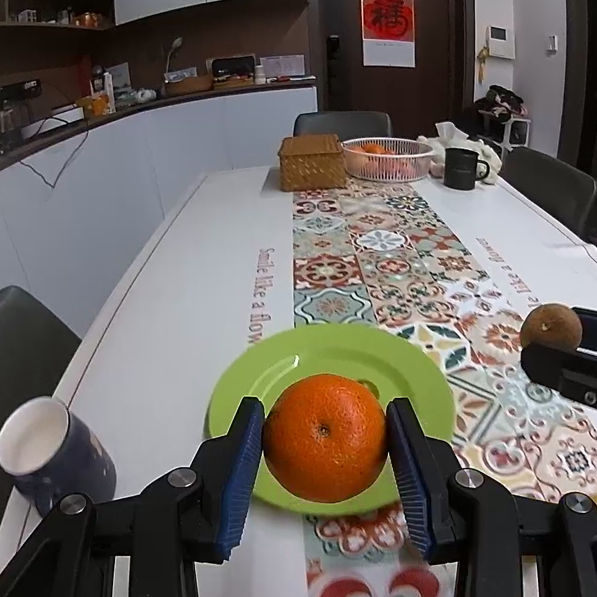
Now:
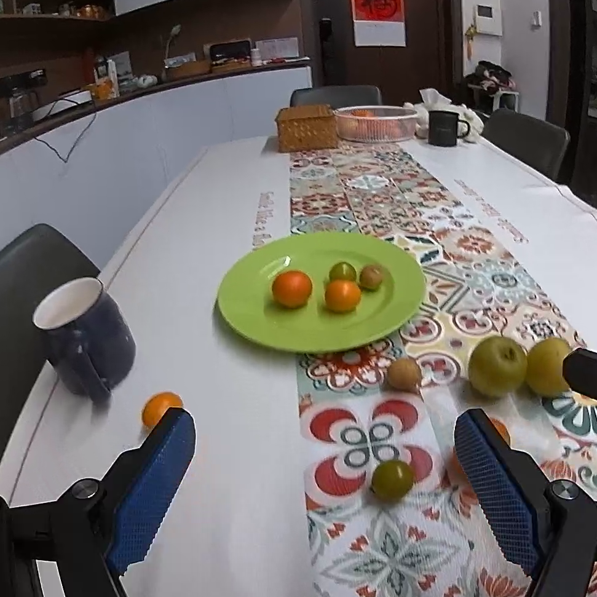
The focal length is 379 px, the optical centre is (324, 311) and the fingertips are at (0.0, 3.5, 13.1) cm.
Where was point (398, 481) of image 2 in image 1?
out of view
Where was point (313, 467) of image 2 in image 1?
out of view
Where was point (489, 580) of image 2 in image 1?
out of view
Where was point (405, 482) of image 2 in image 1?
out of view
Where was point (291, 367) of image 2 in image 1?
[297, 522]
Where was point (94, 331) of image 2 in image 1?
[65, 468]
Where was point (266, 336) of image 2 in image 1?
[267, 485]
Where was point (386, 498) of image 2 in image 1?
out of view
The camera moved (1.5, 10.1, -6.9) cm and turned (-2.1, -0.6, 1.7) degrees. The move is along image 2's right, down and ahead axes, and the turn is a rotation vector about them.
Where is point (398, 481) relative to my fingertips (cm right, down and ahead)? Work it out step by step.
In image 1: out of view, so can't triangulate
Depth by eye: about 21.5 cm
Right of the camera: about 4.6 cm
Down from the camera: about 10.5 cm
From the fingertips = (right, down, depth) - fingertips = (4.6, 10.5, 21.5) - (0.0, 3.5, 13.1) = (4.6, 7.0, 8.4) cm
Between the fingers? no
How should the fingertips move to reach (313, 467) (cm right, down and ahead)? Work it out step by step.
In image 1: out of view, so can't triangulate
Depth by eye: about 25.1 cm
Right of the camera: about -0.8 cm
Down from the camera: about 11.0 cm
From the fingertips = (right, down, depth) - fingertips = (-0.8, 11.0, 25.1) - (0.0, 3.5, 13.1) = (-0.8, 7.5, 12.0) cm
Between the fingers? no
